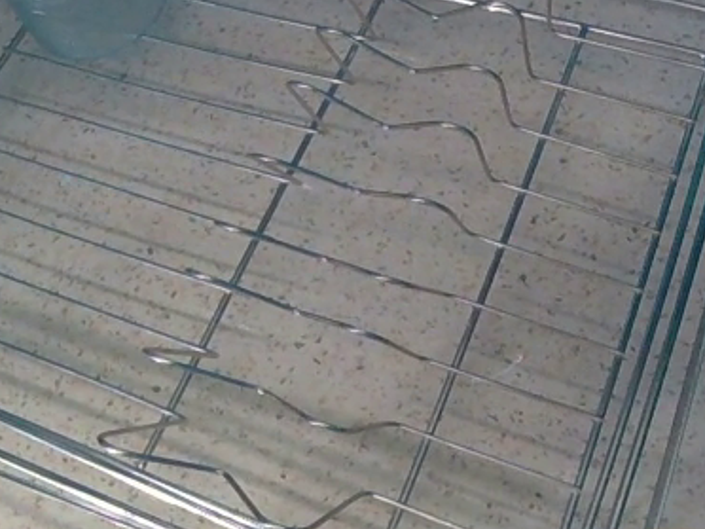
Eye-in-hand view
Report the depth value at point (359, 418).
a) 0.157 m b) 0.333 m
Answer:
b
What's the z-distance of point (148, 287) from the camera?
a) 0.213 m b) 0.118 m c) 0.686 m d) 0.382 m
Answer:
d
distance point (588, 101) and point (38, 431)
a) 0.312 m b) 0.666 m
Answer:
a
